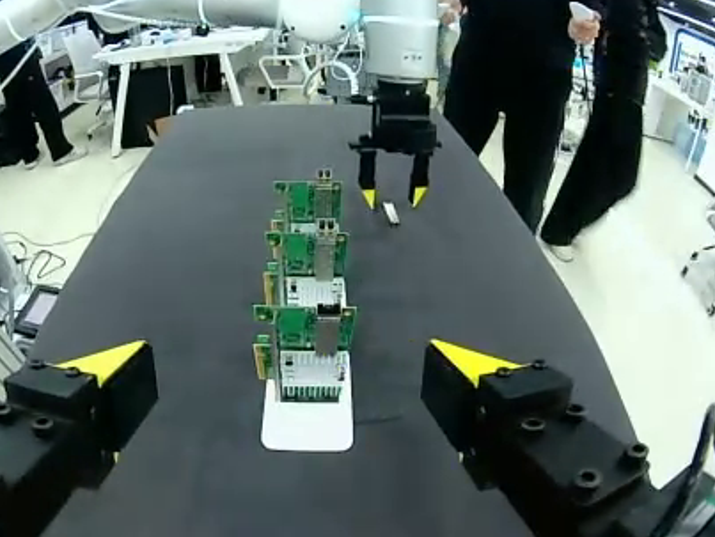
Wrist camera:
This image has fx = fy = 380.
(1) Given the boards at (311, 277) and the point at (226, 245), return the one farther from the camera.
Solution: point at (226, 245)
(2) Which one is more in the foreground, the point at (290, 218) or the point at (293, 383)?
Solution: point at (293, 383)
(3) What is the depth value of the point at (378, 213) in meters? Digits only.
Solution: 0.559
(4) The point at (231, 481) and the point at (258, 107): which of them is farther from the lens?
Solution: point at (258, 107)
